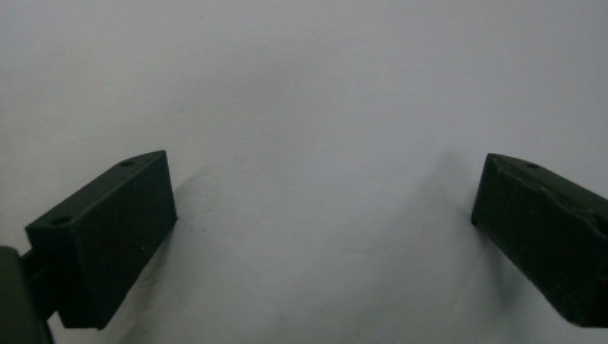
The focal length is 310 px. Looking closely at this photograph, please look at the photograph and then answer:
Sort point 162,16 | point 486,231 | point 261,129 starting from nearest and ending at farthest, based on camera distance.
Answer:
point 486,231, point 261,129, point 162,16

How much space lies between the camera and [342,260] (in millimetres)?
93

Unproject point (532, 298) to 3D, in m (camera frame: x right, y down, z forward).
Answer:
(0.067, 0.037, 0.090)

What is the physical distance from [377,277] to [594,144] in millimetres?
97

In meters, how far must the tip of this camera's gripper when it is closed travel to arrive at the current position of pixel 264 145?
0.019

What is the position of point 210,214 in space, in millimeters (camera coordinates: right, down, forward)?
(-30, 13, 98)

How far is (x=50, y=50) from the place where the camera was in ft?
0.399

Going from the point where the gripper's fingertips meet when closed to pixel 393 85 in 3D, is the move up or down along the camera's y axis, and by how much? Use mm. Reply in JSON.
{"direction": "up", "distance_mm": 29}

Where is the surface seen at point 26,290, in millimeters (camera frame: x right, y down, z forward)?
(-44, 19, 49)

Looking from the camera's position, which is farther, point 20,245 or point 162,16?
point 162,16

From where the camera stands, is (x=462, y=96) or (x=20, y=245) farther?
(x=462, y=96)

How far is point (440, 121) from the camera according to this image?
11.5 centimetres

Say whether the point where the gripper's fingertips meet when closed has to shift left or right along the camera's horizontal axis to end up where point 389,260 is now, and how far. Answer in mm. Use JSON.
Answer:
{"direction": "right", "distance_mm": 21}

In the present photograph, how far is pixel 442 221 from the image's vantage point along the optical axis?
9.9 centimetres

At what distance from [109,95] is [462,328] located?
140 mm

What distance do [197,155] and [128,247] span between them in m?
0.044

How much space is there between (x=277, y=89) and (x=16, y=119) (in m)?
0.093

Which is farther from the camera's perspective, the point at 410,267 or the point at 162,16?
the point at 162,16

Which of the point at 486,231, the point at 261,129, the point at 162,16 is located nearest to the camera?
the point at 486,231

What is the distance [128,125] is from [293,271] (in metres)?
0.077

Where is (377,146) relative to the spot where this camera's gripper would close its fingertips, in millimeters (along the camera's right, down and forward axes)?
(21, -4, 2)

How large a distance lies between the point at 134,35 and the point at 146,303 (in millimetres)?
104

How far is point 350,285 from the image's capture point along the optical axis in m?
0.090

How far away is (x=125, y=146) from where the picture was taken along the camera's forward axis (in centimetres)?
10.6

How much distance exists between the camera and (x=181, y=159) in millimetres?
105

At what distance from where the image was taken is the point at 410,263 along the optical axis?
0.094 m

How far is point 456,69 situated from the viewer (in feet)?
0.413
